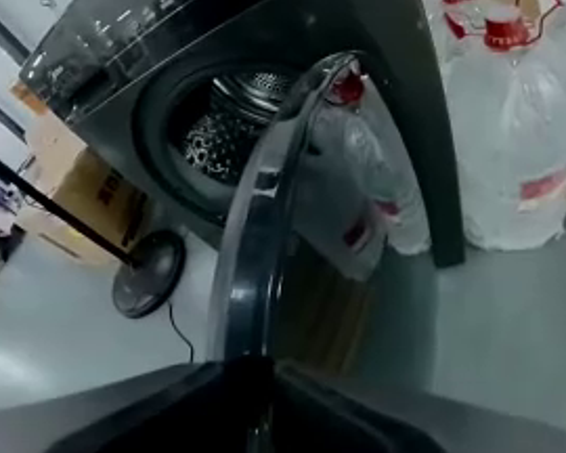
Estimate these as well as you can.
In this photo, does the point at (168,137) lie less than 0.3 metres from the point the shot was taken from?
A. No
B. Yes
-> A.
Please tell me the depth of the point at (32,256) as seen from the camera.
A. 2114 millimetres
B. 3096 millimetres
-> A.
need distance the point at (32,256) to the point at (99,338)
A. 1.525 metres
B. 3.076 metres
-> A.
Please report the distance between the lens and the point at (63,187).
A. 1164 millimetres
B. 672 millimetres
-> A.
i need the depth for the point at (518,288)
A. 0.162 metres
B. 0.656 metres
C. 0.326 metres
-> B.
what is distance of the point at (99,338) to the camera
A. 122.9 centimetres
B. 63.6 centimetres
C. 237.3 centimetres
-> A.
